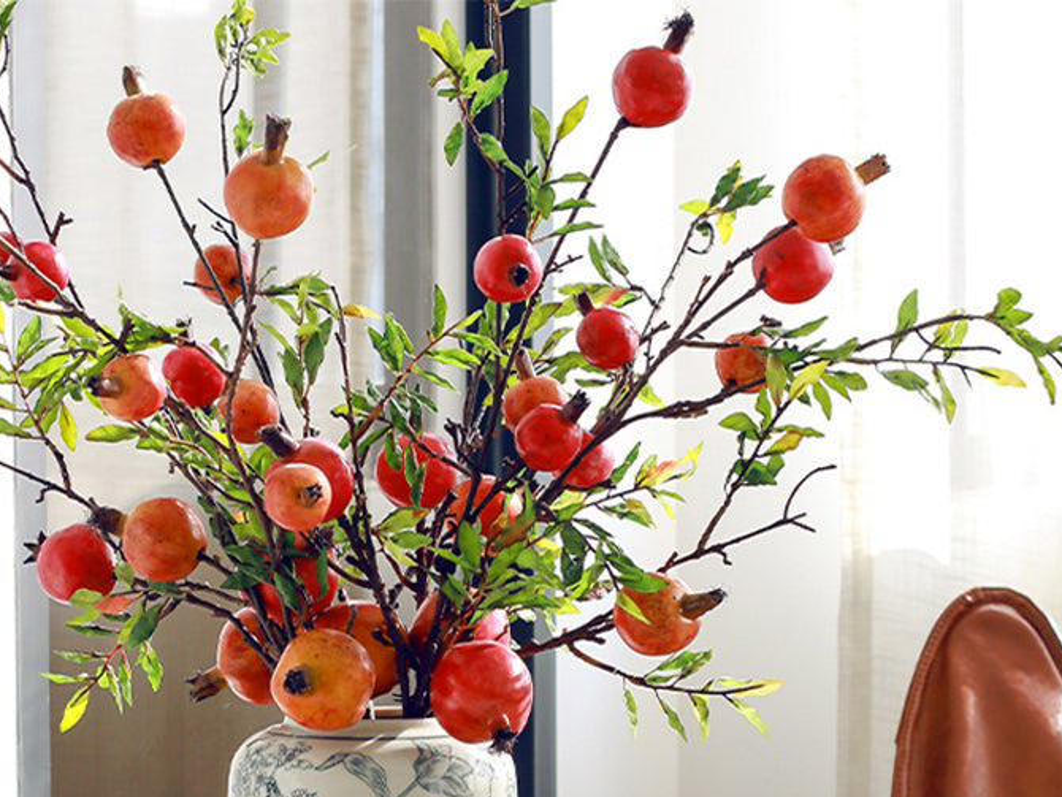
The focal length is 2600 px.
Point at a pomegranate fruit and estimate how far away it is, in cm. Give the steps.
Pixel: (268, 187)
Edges: (262, 236), (279, 119)
Size in pixels = sqrt((279 - 262)**2 + (236 - 119)**2) = 118 px
Actual size ~ 6.7 cm
Distance = focal length * actual size / size in pixels = 2600 * 6.7 / 118 = 147.6 cm
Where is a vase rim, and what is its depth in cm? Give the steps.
Pixel: (368, 729)
Edges: (270, 729), (441, 728)
Size in pixels = sqrt((441 - 270)**2 + (729 - 728)**2) = 171 px
Actual size ~ 10.5 cm
Distance = focal length * actual size / size in pixels = 2600 * 10.5 / 171 = 159.6 cm
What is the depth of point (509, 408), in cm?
160.9
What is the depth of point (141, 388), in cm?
150.6
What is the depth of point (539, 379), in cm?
161.8
